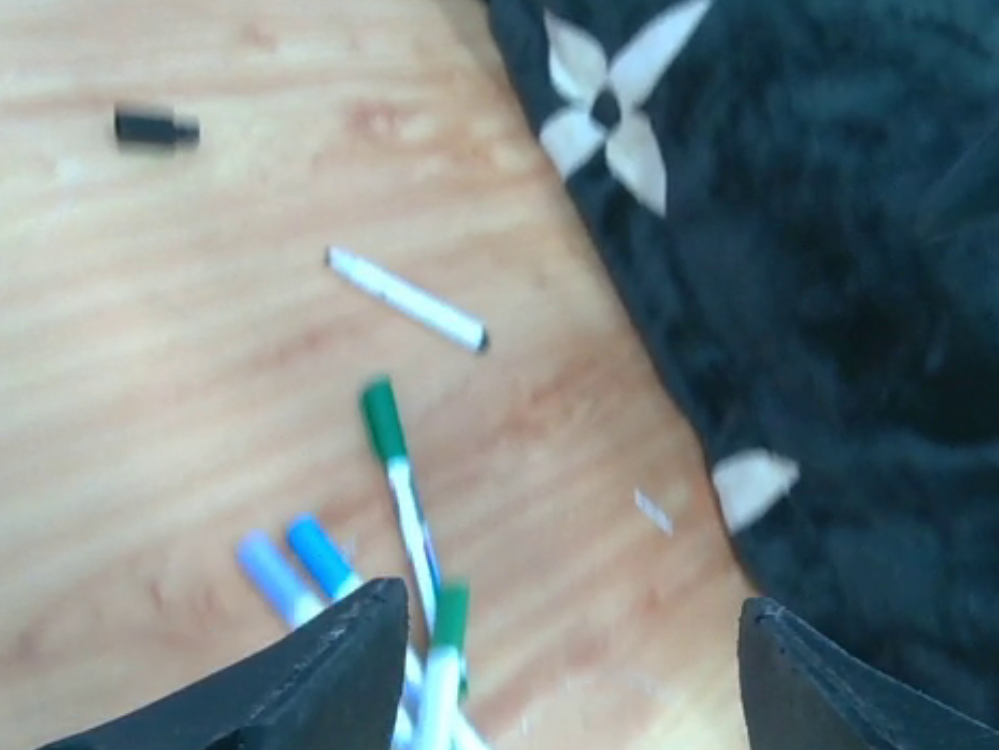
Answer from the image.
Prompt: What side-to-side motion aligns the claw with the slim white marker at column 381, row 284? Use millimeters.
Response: 96 mm left

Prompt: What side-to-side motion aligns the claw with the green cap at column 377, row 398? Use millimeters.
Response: 88 mm left

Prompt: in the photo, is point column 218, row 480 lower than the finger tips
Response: no

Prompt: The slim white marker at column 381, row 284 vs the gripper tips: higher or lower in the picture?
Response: higher

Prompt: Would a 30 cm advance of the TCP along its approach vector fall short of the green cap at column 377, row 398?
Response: no

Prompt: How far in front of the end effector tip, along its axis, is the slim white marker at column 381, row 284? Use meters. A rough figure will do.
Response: 0.25 m

